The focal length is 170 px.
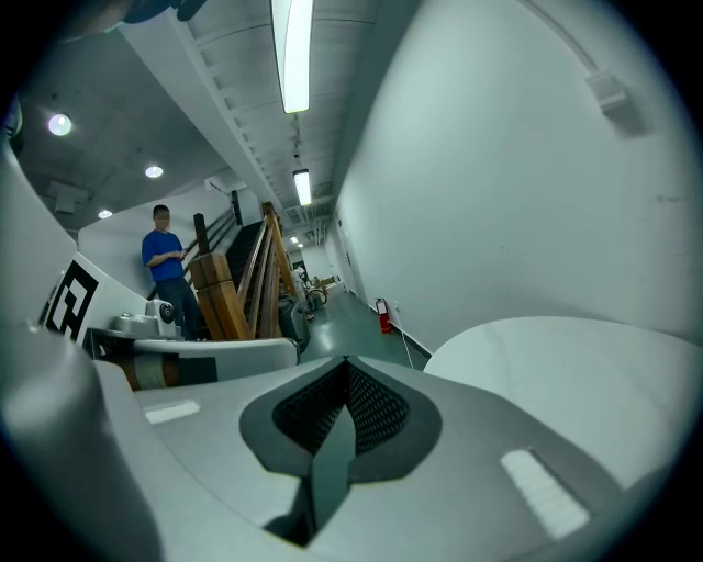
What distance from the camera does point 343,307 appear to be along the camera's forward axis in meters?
3.45

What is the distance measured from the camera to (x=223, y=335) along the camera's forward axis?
0.71 meters

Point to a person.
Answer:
[166, 263]

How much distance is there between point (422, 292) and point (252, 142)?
2.20m

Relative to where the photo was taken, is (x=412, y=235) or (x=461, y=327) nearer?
(x=461, y=327)

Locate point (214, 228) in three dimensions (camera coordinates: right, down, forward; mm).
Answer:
(-2883, -1037, 3045)

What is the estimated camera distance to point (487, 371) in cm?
28.0

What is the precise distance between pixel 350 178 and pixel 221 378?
221.4 cm

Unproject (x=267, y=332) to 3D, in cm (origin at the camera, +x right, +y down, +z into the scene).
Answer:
(-64.9, 47.0, 127.2)

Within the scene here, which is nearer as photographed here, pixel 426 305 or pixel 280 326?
pixel 426 305

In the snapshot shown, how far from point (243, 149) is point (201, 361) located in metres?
1.89

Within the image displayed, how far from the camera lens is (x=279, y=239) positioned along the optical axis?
256.3 centimetres

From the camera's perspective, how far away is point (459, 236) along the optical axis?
693 millimetres

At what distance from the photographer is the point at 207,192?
2.97 meters

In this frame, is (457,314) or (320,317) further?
(320,317)

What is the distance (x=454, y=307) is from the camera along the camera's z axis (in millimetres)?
862

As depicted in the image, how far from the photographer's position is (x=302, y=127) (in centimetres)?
139.1

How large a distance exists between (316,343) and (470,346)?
7.240 ft
